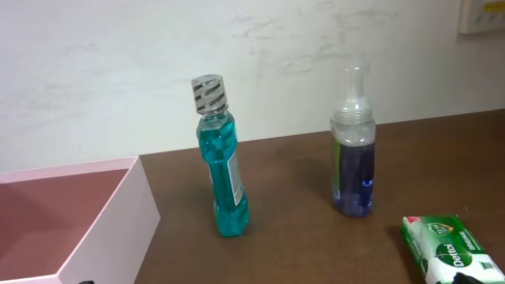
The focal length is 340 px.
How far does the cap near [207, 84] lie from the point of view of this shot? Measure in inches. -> approximately 12.6 in
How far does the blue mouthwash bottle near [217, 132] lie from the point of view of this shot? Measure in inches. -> approximately 12.9 in
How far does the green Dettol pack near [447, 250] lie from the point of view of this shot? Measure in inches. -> approximately 11.3 in
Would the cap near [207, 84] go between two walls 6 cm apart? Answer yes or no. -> yes
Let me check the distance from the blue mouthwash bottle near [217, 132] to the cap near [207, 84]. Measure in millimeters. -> approximately 46 mm
